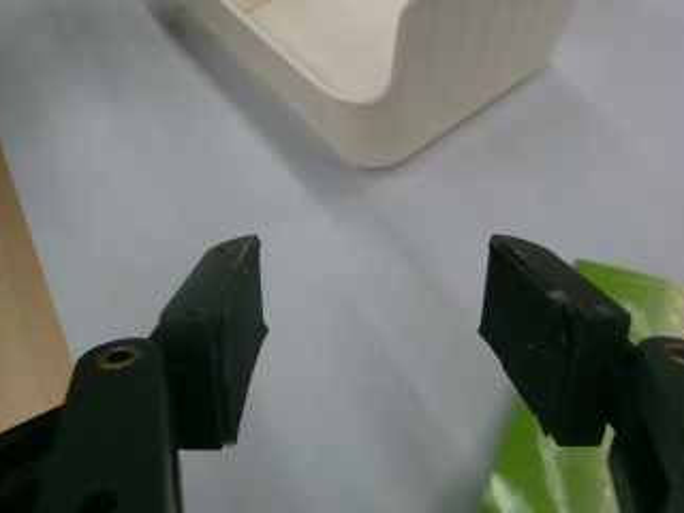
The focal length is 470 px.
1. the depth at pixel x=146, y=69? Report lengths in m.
I'd say 0.288 m.
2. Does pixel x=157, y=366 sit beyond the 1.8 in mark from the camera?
Yes.
